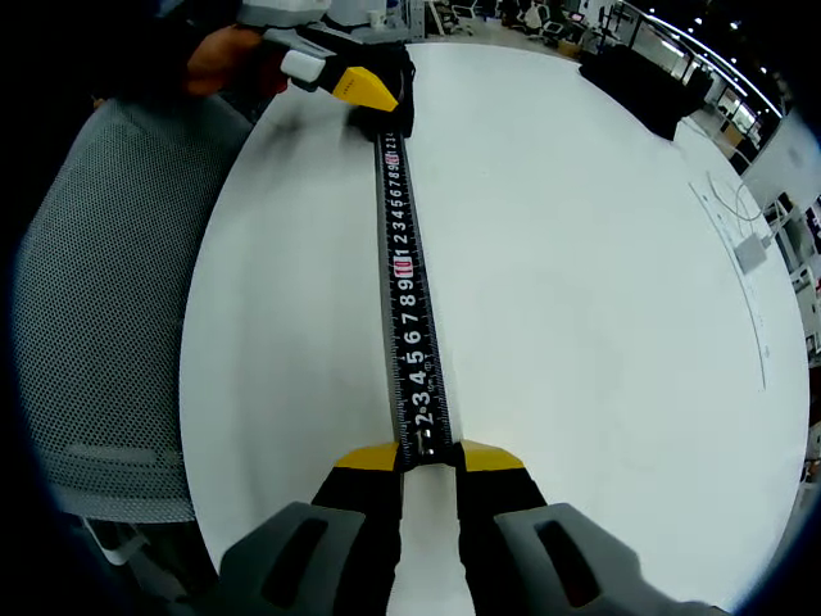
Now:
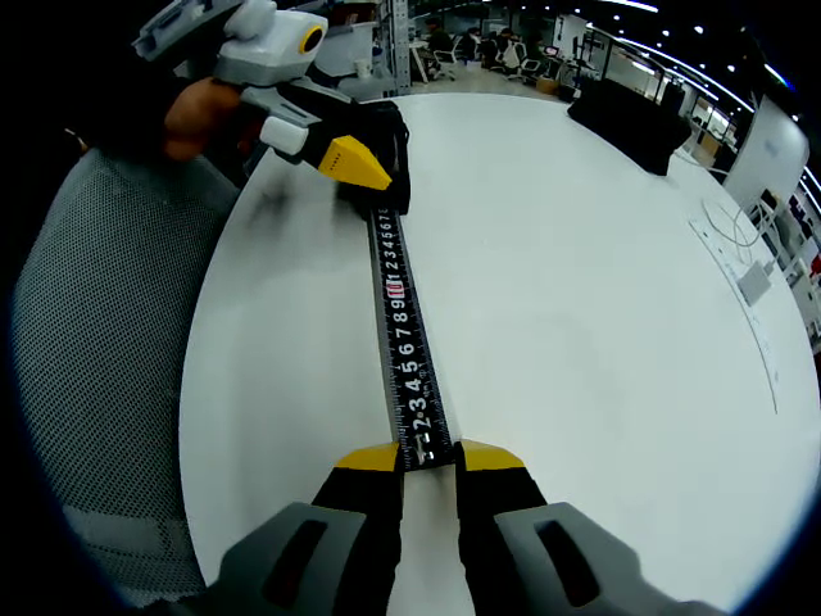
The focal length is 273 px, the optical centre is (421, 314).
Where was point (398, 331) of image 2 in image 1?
[395, 225]
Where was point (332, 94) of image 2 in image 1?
[346, 36]
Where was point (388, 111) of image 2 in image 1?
[396, 50]
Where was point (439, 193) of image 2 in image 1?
[443, 123]
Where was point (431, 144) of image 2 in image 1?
[440, 84]
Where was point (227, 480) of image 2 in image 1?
[222, 374]
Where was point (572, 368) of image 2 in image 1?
[558, 278]
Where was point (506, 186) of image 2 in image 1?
[508, 123]
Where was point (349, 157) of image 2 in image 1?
[361, 82]
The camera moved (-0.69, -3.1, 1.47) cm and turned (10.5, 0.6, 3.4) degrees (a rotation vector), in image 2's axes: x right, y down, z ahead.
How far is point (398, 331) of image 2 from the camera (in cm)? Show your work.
Same point in image 1: (395, 225)
Lens distortion: small
Without the rotation = (395, 225) rotated by (-10.5, -0.6, -3.4) degrees = (390, 279)
Disparity in y = 279 - 331 = -52 px
Pixels from centre = 279 - 314 = -35 px
Depth = (focal length * move down - pixels from centre * move ahead) / disparity = (273 * (-3.1) - (-35) * 1.47) / (-52) = (-846.3 - (-51.45)) / (-52) = -794.85 / (-52) = 15.3 cm
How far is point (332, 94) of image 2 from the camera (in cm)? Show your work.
Same point in image 1: (346, 36)
Lens distortion: too large to triangulate
Depth by eye ~ 17.5 cm
